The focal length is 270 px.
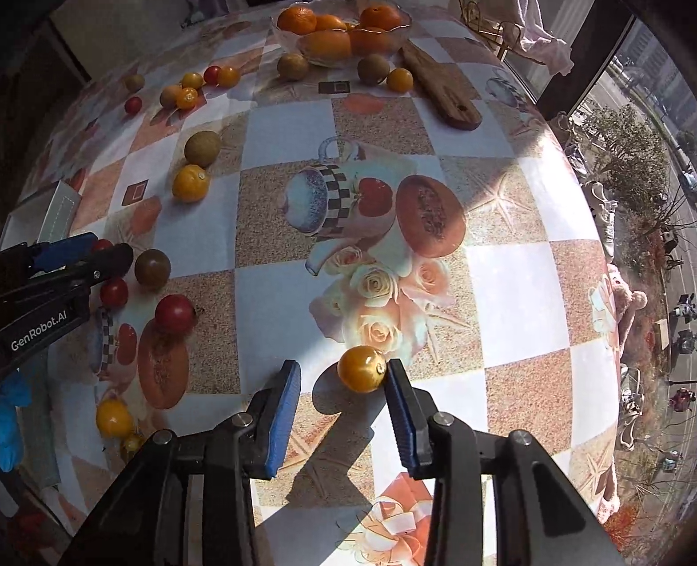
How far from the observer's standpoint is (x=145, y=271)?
12.0 centimetres

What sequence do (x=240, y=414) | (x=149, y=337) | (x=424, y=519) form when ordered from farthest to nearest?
(x=149, y=337) → (x=424, y=519) → (x=240, y=414)

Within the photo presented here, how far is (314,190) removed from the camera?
15.1 cm

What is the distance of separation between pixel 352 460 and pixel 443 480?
76mm

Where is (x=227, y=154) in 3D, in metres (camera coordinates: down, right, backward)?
(-0.091, -0.083, -0.162)

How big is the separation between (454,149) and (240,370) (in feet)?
0.62

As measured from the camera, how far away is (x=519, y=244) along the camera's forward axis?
14.1 cm

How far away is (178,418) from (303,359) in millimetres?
83

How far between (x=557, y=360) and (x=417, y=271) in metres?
0.10

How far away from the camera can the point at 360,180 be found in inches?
6.04

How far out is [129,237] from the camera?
0.481ft

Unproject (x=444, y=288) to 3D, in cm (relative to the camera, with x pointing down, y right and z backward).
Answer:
(0.2, 5.0, -13.6)

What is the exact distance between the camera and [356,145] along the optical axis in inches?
6.35

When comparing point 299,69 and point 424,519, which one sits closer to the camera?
point 424,519

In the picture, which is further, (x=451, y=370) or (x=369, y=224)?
(x=369, y=224)

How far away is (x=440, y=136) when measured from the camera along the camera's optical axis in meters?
0.17

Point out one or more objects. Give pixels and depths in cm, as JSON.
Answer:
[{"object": "yellow tomato", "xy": [362, 368], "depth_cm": 11.0}, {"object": "wooden board", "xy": [441, 92], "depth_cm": 16.8}]

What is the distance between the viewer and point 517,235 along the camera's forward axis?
0.469ft
